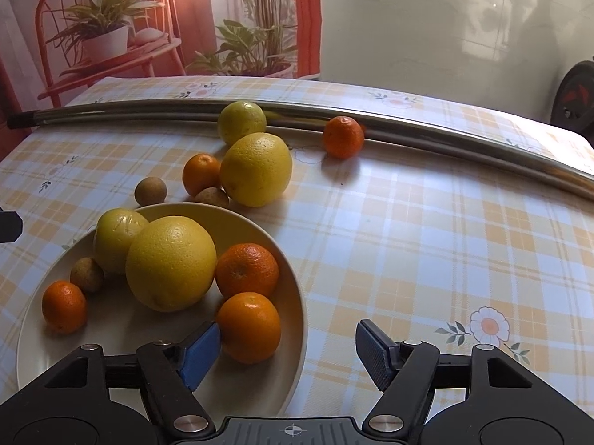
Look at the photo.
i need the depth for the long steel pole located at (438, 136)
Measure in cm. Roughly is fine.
Approximately 29 centimetres.

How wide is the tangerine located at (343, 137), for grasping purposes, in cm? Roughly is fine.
Around 4 centimetres across.

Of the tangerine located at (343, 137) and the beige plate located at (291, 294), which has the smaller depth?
The beige plate, I think.

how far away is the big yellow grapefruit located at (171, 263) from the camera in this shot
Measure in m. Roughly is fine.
The depth is 0.17 metres.

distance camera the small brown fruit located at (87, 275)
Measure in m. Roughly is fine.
Approximately 0.20 metres.

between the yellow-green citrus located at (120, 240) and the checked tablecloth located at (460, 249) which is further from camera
The checked tablecloth sits farther back.

